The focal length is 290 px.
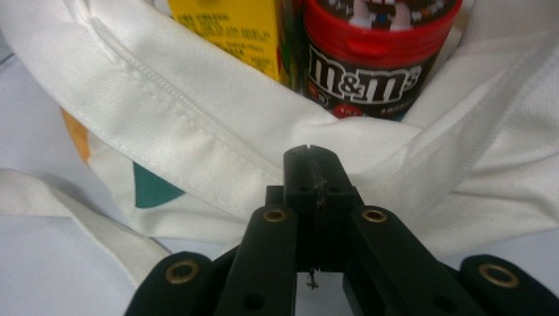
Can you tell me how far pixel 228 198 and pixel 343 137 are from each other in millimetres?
55

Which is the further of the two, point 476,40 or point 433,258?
point 476,40

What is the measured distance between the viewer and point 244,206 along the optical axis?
0.12 m

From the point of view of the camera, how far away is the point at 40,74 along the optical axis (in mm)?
107

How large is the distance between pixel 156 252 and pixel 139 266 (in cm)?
2.8

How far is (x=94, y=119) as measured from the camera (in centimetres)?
10.9

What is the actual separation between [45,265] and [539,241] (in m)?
0.24

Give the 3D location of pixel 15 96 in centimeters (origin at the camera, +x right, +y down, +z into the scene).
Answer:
(-19.2, -4.4, 20.7)

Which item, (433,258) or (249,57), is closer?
(433,258)

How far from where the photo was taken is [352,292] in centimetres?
7.4

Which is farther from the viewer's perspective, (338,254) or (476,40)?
(476,40)

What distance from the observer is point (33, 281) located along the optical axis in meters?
0.14

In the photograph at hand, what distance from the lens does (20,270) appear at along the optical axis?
0.454 ft

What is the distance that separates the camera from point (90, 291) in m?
0.13

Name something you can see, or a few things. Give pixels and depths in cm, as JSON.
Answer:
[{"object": "candy tub", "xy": [369, 59], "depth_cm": 11.5}, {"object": "yellow carton", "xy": [227, 30], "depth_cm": 11.5}]

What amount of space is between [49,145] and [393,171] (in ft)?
0.66

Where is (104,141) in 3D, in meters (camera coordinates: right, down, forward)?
(-0.069, -0.006, 0.112)

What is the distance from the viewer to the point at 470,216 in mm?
103
